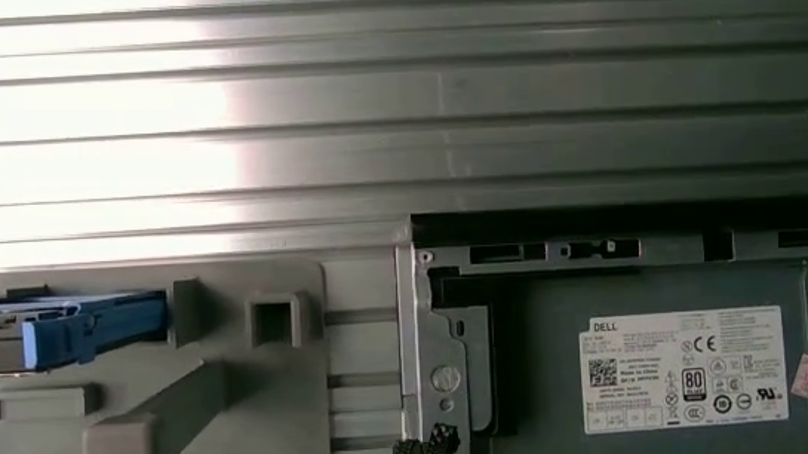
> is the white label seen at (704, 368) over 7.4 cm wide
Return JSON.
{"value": false}
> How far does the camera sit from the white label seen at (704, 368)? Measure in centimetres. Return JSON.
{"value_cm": 21.4}
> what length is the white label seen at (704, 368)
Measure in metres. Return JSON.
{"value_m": 0.077}
